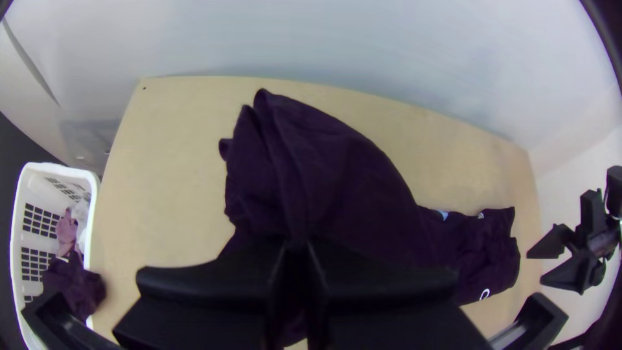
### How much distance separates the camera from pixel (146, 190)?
Approx. 28.9 cm.

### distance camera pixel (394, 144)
Approx. 37.6 cm.

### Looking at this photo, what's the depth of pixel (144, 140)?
Approx. 31.4 cm.

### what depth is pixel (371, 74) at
Approx. 39.0 cm.

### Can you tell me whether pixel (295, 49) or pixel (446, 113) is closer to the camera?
Pixel (295, 49).

